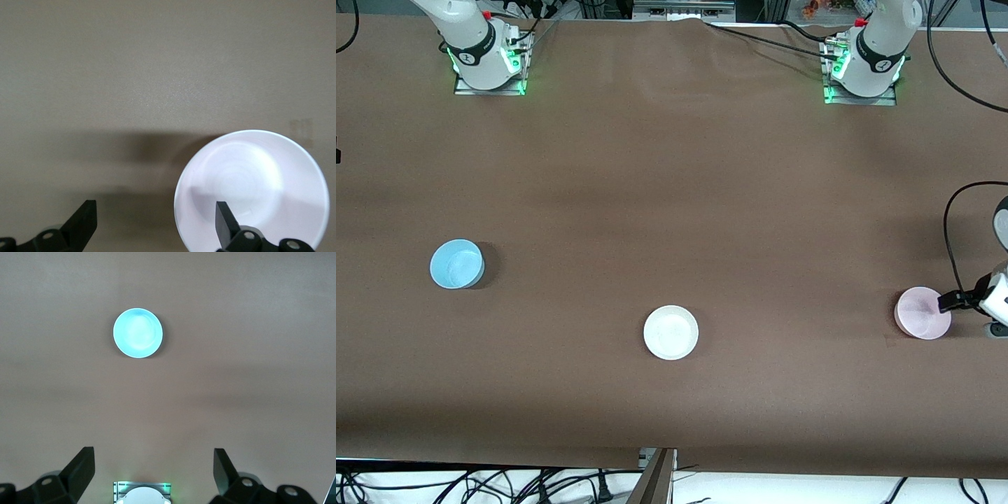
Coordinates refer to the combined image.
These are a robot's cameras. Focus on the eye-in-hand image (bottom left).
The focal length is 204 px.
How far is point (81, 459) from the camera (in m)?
0.129
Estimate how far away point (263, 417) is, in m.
0.621
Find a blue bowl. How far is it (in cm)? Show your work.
Position in the image: (138, 333)
Edge pixels: (113, 333), (163, 333)
Span in the image = 163 − 113 = 50 px
Physical span ≈ 12.1 cm
Distance from the camera = focal length × physical span / span in the image = 204 × 12.1 / 50 = 49.4 cm
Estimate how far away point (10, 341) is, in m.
0.526
